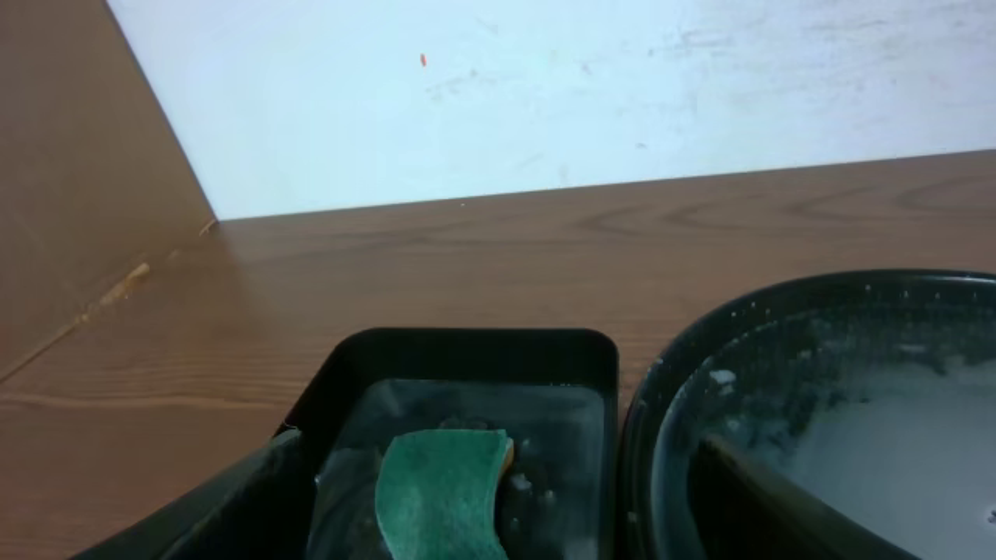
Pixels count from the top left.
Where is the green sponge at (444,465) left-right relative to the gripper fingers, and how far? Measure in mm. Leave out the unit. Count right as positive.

-29

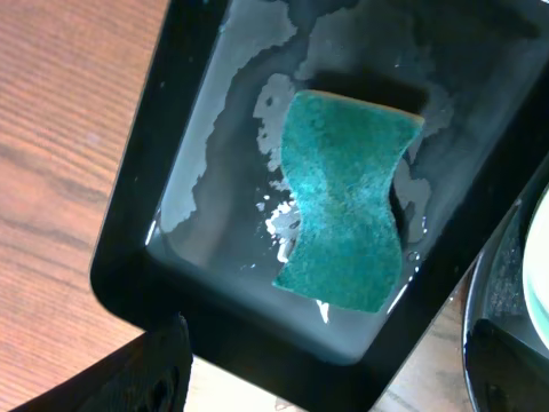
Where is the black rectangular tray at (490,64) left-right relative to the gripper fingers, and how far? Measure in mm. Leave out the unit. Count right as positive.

86

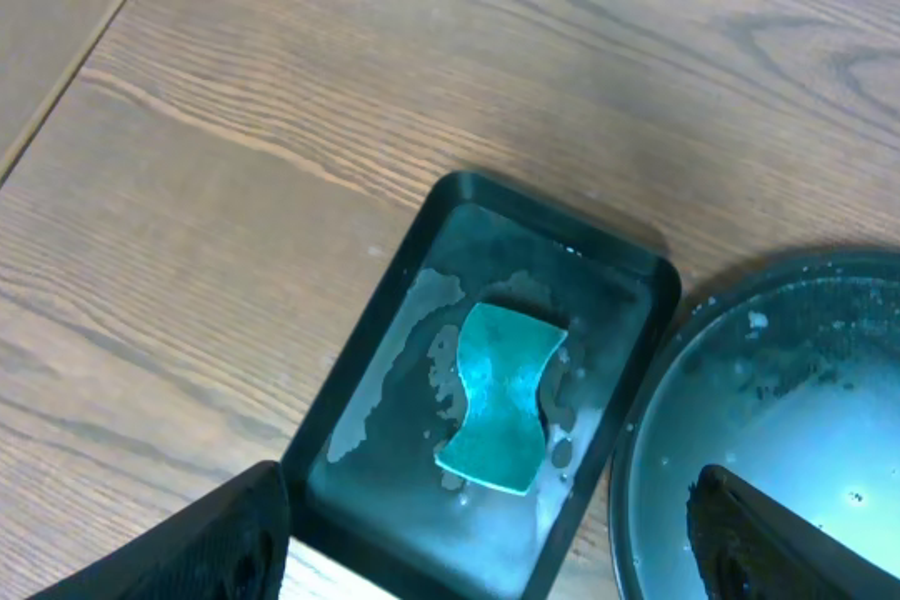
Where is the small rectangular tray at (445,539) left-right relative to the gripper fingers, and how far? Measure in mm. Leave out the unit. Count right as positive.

-29

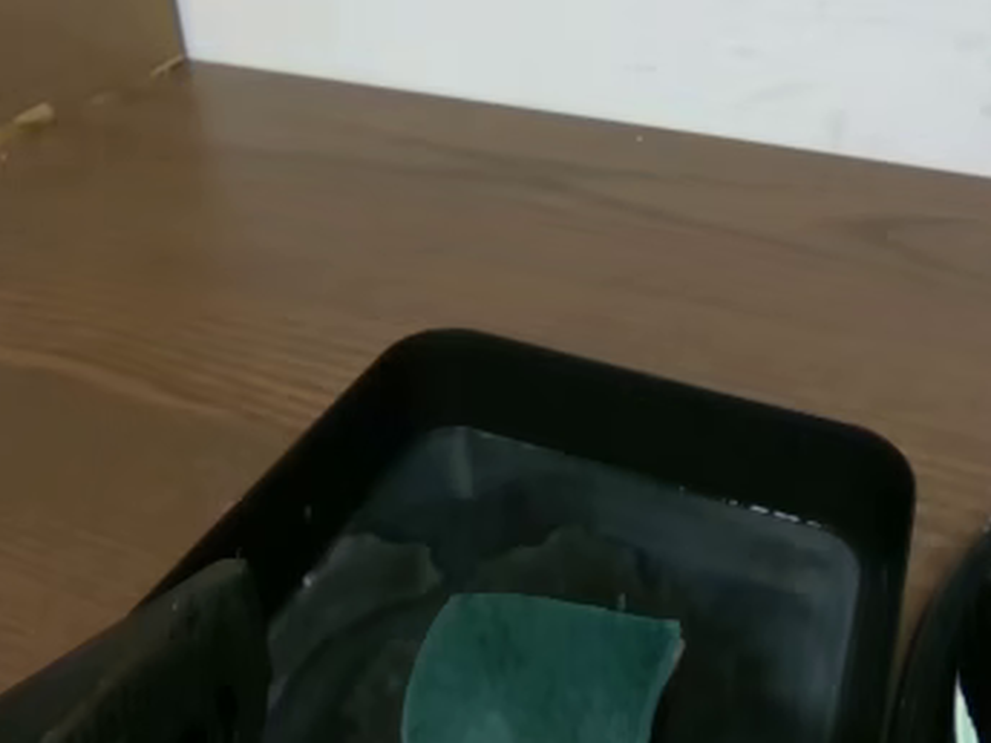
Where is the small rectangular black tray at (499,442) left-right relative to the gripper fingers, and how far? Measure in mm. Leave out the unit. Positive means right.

-45

